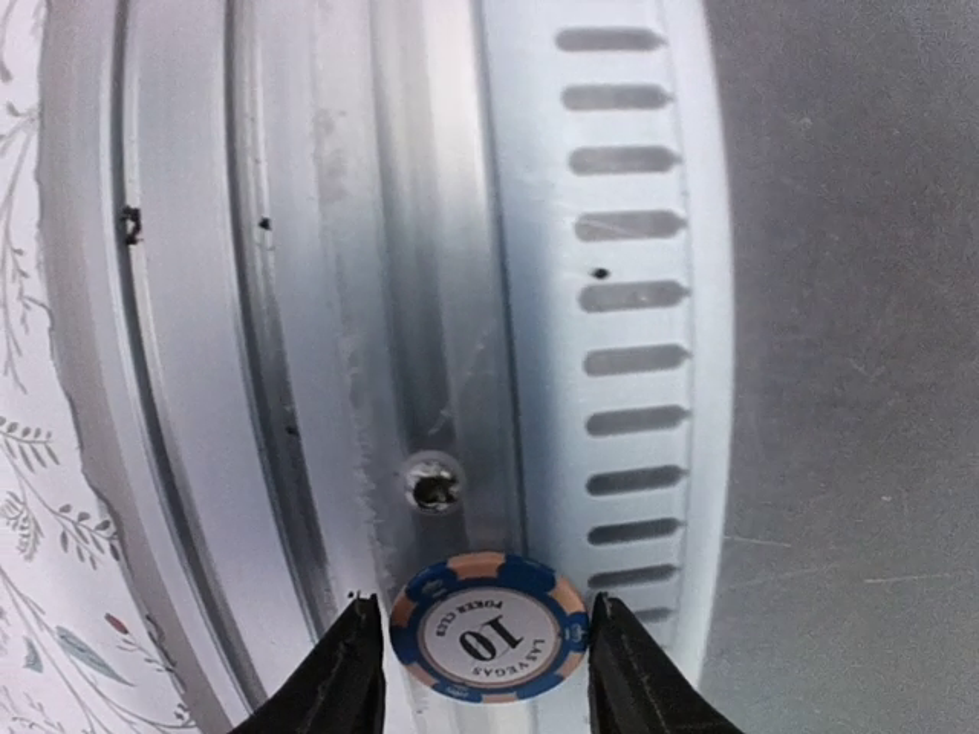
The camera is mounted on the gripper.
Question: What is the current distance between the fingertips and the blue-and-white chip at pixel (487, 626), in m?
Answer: 0.010 m

